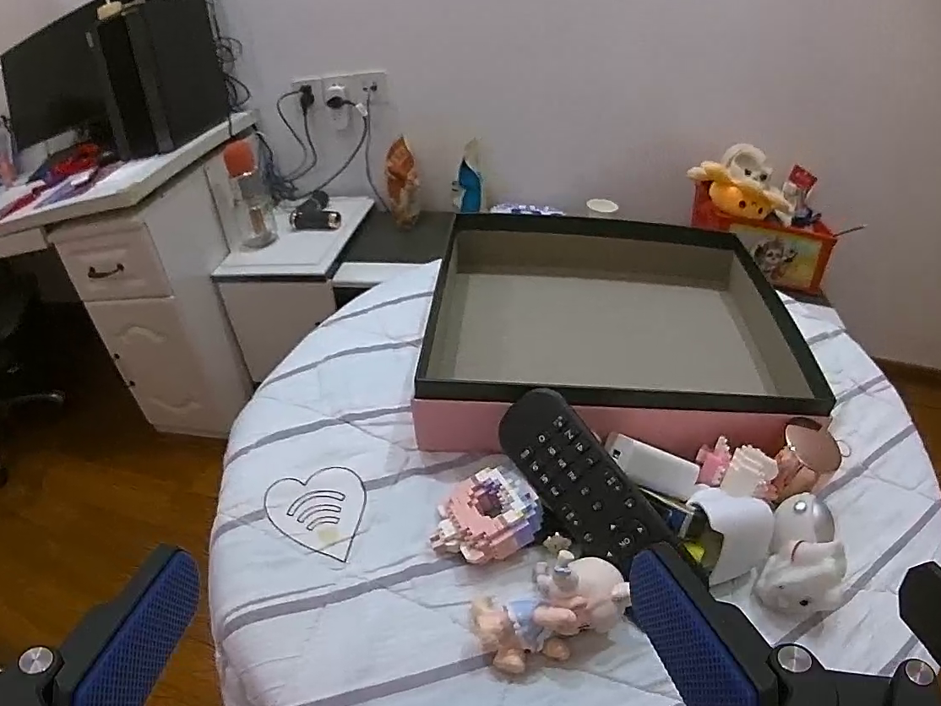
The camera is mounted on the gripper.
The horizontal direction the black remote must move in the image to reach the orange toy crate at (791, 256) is right.
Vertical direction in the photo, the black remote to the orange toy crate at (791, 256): up.
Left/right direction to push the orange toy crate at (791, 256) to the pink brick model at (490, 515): left.
